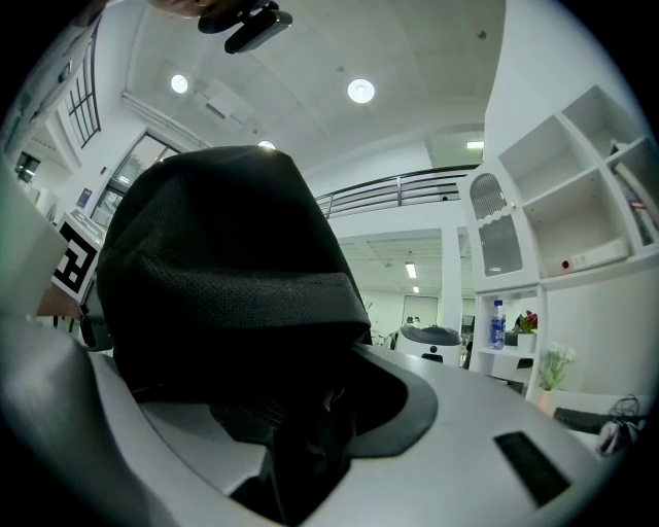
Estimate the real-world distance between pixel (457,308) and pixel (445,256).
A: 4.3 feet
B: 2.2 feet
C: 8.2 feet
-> B: 2.2 feet
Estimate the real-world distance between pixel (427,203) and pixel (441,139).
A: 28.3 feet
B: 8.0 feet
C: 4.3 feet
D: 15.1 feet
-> B: 8.0 feet
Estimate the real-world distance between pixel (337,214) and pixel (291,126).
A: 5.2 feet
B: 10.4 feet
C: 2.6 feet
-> B: 10.4 feet
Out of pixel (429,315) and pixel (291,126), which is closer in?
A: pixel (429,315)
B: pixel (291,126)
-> B: pixel (291,126)
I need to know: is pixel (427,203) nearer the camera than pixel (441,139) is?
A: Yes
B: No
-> A: Yes
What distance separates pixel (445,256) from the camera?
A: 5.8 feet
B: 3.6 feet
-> A: 5.8 feet
